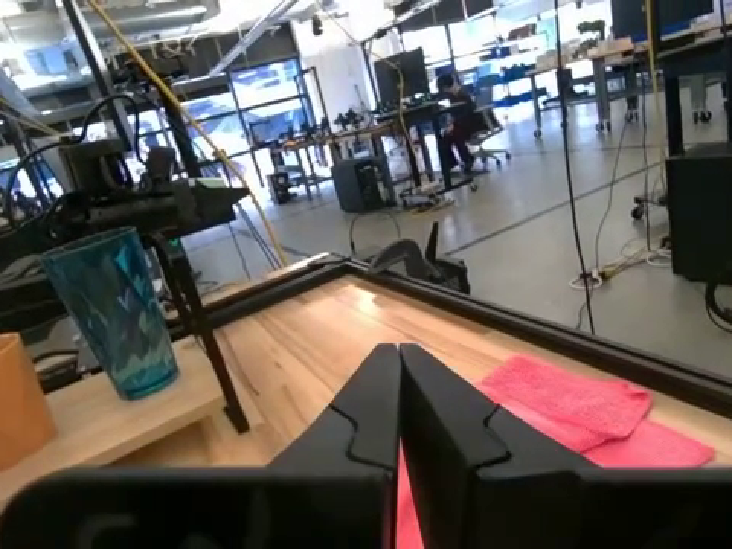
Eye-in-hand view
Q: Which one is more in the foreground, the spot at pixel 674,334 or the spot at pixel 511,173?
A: The spot at pixel 674,334.
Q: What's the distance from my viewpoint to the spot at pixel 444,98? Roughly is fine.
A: Roughly 4.2 metres.
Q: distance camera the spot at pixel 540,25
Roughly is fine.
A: Roughly 5.0 metres.
